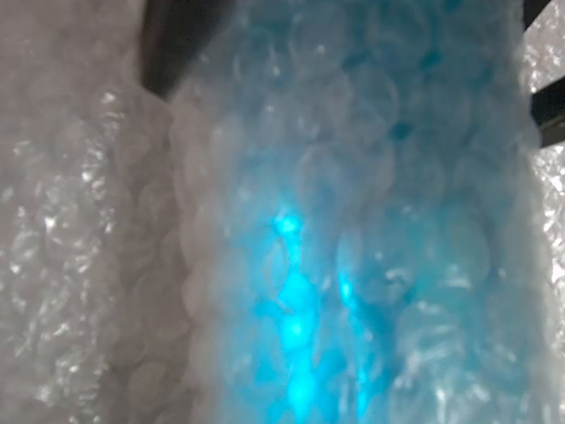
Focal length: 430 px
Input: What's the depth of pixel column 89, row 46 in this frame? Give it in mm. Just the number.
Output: 116
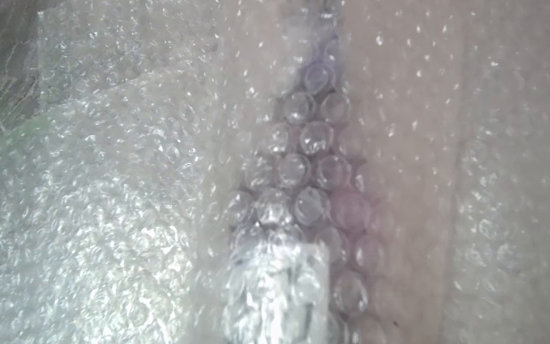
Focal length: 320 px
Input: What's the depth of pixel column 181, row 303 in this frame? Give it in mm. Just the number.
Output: 135
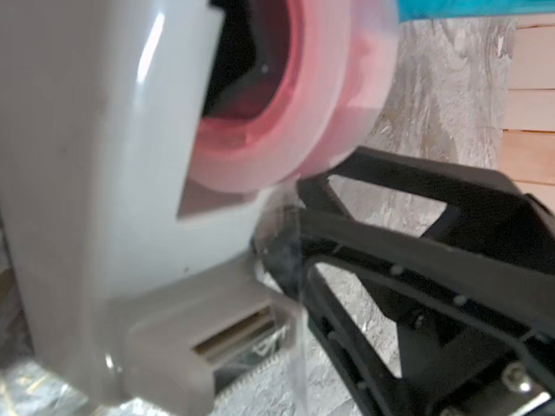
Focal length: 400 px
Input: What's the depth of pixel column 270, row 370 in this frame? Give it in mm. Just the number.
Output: 165
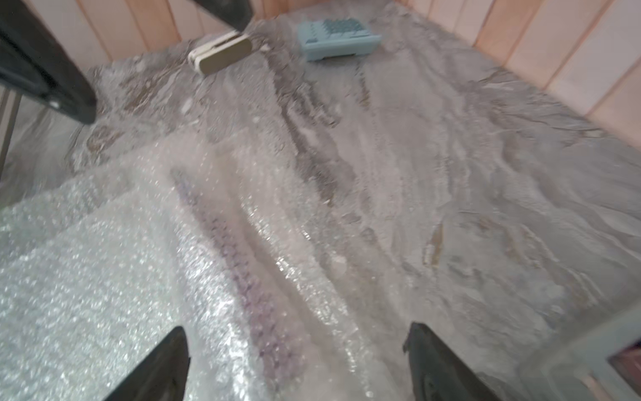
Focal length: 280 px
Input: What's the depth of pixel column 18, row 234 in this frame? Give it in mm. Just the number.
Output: 294
